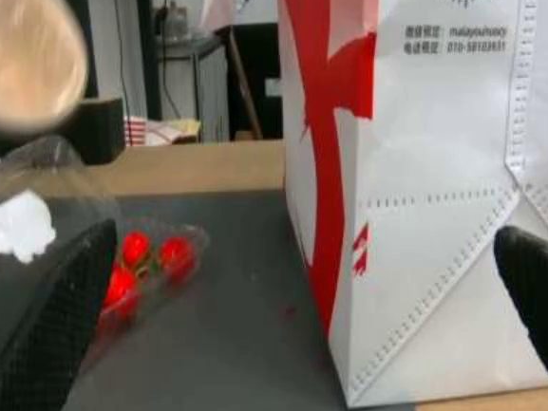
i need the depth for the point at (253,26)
2730 millimeters

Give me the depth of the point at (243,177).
654 millimeters

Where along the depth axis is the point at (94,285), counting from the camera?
109 millimeters

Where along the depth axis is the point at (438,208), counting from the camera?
248 millimeters

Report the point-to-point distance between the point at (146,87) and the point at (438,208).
1341 millimeters

